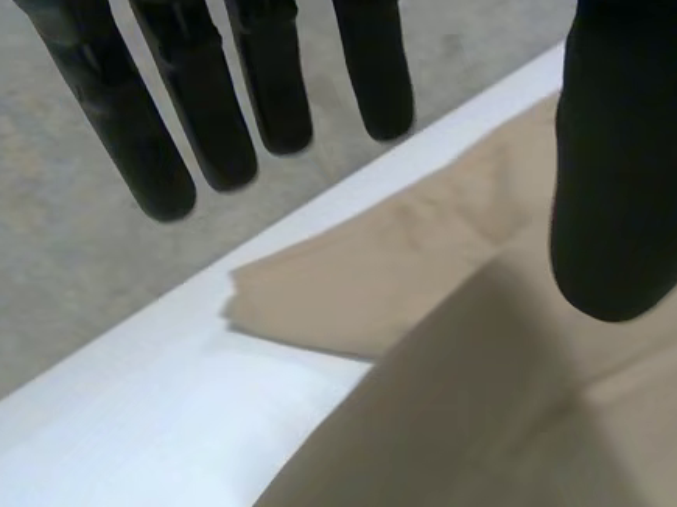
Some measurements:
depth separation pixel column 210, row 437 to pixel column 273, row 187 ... 35.1 cm.
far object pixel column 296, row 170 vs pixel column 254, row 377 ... Pixel column 296, row 170.
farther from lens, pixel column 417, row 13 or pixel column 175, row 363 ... Pixel column 417, row 13.
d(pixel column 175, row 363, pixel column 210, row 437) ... 14.4 cm.
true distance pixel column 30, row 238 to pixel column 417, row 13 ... 49.9 cm.
